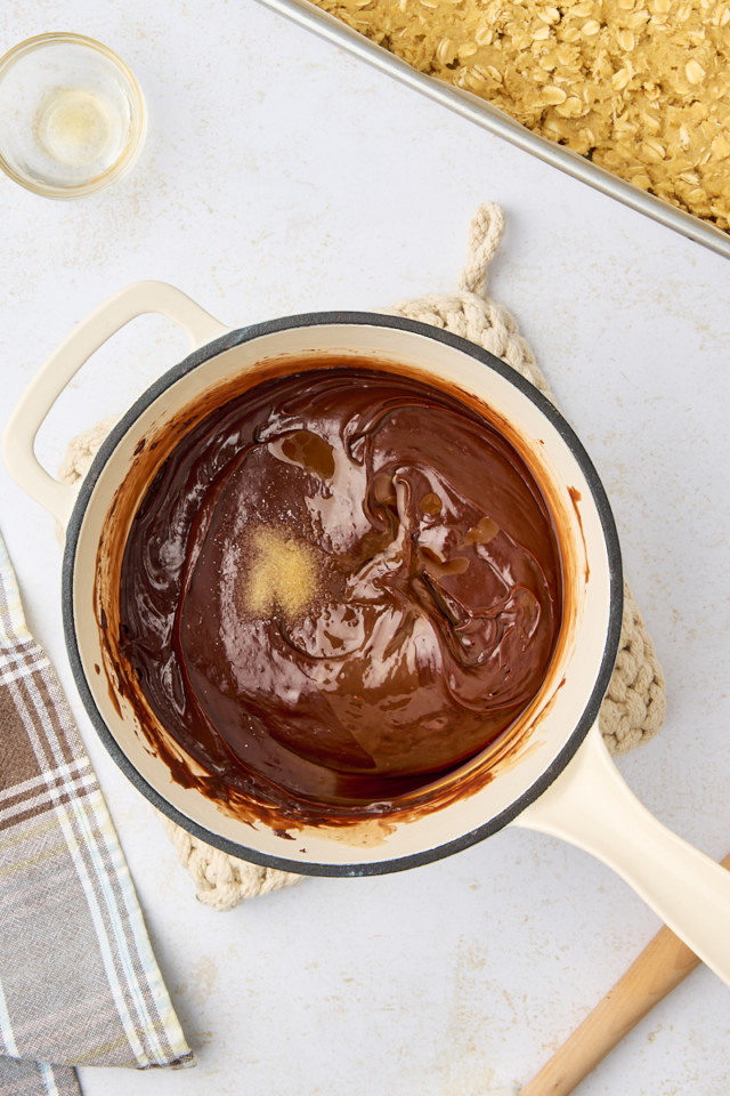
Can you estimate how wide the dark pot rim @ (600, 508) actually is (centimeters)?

19.4

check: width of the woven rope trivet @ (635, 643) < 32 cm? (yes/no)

yes

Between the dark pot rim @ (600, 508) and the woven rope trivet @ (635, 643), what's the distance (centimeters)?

11.2

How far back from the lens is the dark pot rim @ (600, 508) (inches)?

20.1

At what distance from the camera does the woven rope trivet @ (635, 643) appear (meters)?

0.606

